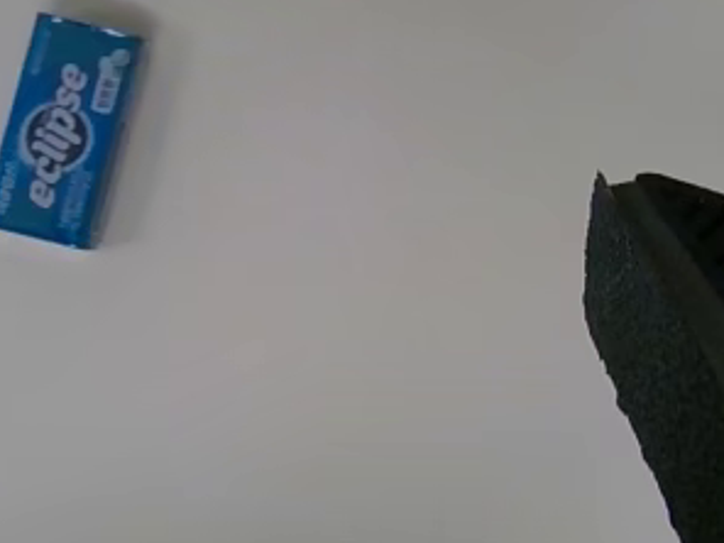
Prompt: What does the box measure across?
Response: The width of the box is 3.9 cm.

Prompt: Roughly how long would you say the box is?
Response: Along its longest axis, the box measures 7.6 cm.

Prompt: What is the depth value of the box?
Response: The camera depth at the box is 33.2 cm.

